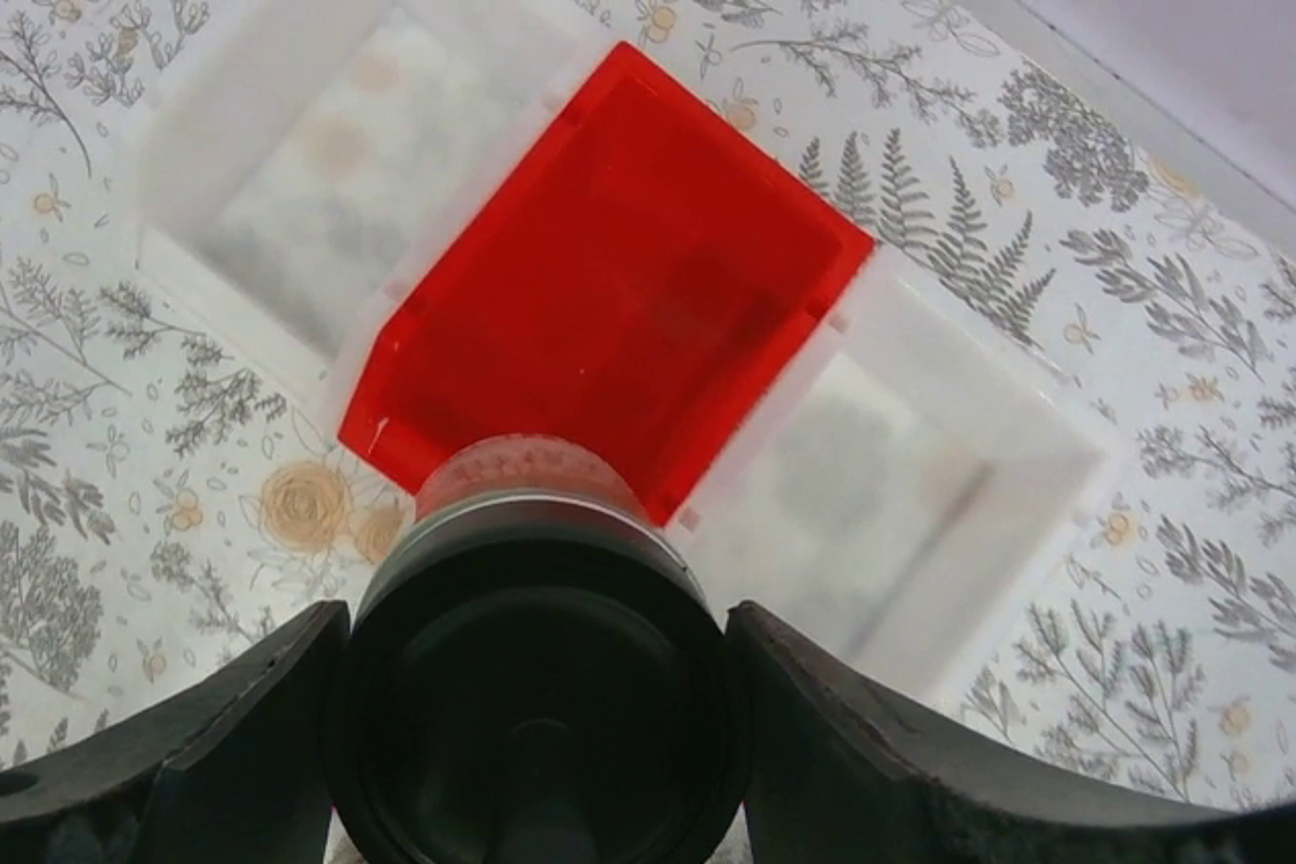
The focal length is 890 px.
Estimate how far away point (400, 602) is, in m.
0.119
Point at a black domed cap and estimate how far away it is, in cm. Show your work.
Pixel: (537, 727)
Edges: (365, 611), (719, 840)
Span in the image = √((719 − 365)² + (840 − 611)²) = 422 px
Real span ≈ 6.1 cm
Distance = focal length × real span / span in the image = 890 × 6.1 / 422 = 12.9 cm
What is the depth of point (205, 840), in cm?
8.1
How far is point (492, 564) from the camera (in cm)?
11.9
